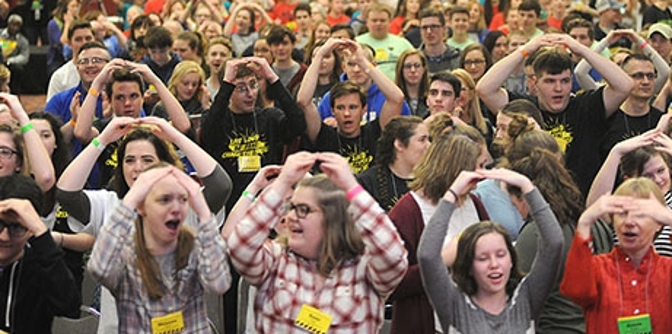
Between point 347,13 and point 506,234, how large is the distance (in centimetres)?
1157

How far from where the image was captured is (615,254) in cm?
518

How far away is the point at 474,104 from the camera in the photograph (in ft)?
27.4

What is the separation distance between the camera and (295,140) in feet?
26.2

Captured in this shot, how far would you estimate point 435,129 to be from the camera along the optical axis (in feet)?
22.1

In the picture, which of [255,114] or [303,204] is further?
[255,114]

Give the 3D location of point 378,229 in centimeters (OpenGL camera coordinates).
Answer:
(14, -21, -492)

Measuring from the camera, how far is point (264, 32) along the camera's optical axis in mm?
11584

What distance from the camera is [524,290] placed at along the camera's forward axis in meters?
5.13

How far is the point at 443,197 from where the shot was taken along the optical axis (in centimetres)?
511

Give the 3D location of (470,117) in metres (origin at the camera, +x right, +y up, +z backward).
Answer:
(0.77, 0.28, -8.39)

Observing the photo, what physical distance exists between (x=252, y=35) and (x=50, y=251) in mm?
8734

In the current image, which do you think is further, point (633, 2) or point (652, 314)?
point (633, 2)

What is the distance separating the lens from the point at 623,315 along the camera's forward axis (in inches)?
201

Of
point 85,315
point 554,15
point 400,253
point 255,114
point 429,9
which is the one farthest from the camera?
point 554,15

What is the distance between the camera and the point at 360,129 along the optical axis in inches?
315

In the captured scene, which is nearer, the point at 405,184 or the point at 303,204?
the point at 303,204

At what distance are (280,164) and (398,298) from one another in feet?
8.53

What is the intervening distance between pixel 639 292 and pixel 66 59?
32.0ft

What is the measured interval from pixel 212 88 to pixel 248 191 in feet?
14.0

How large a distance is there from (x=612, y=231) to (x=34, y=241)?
86.2 inches

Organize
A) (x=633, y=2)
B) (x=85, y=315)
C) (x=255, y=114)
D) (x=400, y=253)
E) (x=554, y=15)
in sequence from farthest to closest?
(x=633, y=2)
(x=554, y=15)
(x=255, y=114)
(x=85, y=315)
(x=400, y=253)

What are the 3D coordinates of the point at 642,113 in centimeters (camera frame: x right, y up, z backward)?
(163, 29, -777)
